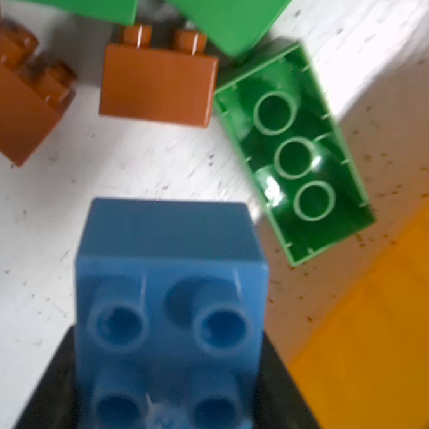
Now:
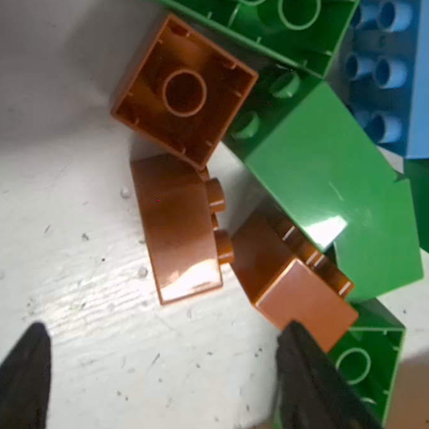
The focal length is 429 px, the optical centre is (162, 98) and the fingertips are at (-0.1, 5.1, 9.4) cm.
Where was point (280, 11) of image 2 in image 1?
out of view
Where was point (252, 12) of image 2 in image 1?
out of view
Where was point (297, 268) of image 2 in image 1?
[118, 55]
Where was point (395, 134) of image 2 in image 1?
out of view
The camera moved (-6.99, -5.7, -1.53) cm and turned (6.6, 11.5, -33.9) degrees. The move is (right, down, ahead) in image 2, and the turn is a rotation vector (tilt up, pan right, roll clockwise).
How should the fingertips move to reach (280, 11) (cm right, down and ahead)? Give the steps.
In image 1: out of view, so can't triangulate
Depth ~ 12.6 cm
Right of the camera ~ 3.5 cm
Down from the camera ~ -2.4 cm
From the fingertips = (right, down, depth) - fingertips = (3.5, -2.4, 12.6) - (-0.1, 5.1, 9.4) = (3.6, -7.5, 3.2) cm
Between the fingers? no
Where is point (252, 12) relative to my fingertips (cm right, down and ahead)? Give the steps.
In image 1: out of view, so can't triangulate
Depth ~ 13.3 cm
Right of the camera ~ 2.8 cm
Down from the camera ~ -2.5 cm
From the fingertips = (right, down, depth) - fingertips = (2.8, -2.5, 13.3) - (-0.1, 5.1, 9.4) = (2.9, -7.6, 3.9) cm
Between the fingers? no
